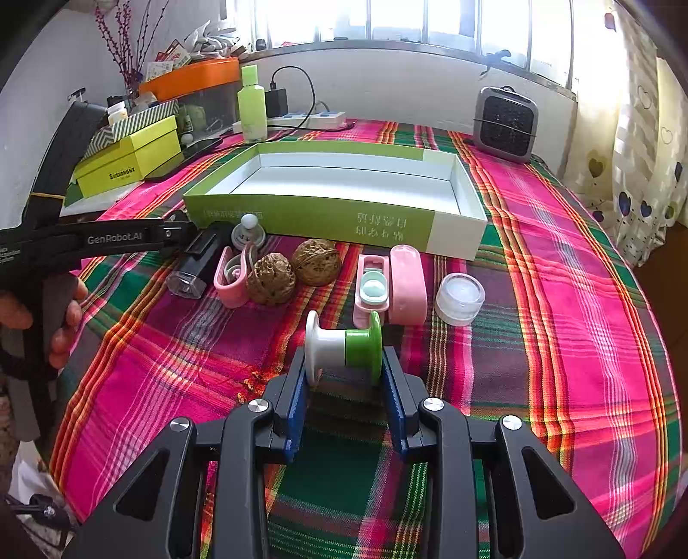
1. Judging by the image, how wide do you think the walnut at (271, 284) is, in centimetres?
2.8 centimetres.
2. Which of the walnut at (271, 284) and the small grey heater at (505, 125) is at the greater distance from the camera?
The small grey heater.
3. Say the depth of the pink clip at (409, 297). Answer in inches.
5.1 inches.
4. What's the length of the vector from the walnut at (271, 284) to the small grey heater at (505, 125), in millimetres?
469 millimetres.
